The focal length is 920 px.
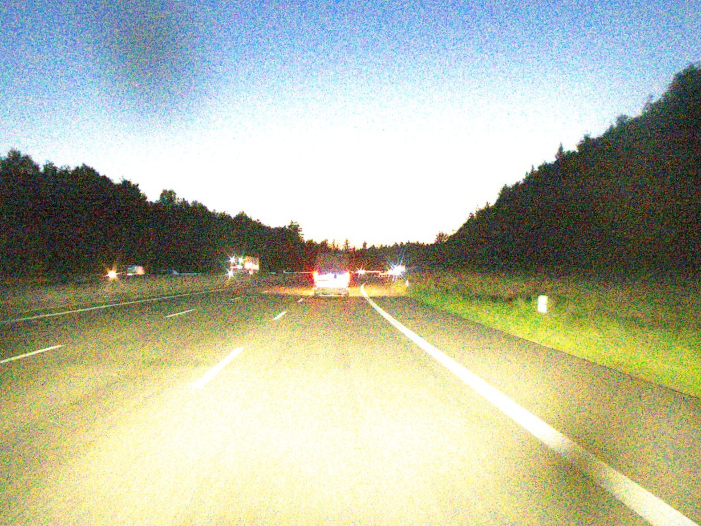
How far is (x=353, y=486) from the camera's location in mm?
6662

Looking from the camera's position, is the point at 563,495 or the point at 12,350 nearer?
the point at 563,495

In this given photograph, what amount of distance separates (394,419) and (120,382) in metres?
4.64

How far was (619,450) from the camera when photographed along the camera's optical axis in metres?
8.14

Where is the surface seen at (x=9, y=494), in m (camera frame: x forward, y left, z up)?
(6.28, 2.33, -1.52)

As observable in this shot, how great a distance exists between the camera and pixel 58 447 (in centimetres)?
798

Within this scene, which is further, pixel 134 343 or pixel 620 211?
pixel 620 211

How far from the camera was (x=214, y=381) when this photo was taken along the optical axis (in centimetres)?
1284

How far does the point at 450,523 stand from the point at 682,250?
23136 mm

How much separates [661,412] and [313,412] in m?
4.04

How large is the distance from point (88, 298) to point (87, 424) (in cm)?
3070

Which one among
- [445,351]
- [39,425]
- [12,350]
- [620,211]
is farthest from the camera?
[620,211]

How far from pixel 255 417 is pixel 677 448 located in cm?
423

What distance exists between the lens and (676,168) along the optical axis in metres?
43.0

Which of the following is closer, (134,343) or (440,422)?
(440,422)

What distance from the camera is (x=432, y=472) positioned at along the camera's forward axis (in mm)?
7209

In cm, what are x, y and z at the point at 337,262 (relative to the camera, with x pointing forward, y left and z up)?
(5108, 69, 1)

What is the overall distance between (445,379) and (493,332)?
11528mm

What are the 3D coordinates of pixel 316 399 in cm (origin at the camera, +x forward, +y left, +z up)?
(1123, 41, -159)

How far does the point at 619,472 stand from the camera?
289 inches

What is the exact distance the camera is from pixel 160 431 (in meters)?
8.81

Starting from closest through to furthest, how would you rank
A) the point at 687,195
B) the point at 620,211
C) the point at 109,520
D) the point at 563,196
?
the point at 109,520
the point at 687,195
the point at 620,211
the point at 563,196

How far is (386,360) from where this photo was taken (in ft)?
54.0
